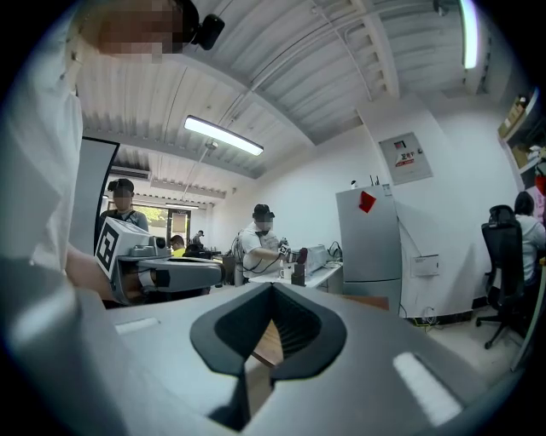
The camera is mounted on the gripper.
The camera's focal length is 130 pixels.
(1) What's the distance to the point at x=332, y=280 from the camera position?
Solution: 1595 mm
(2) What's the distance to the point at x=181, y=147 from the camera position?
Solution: 1991 mm
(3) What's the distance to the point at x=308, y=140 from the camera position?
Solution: 1943 mm
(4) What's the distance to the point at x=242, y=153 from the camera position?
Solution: 2477 mm
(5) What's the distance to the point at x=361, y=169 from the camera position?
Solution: 1524 mm
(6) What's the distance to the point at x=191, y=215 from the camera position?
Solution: 4829 mm
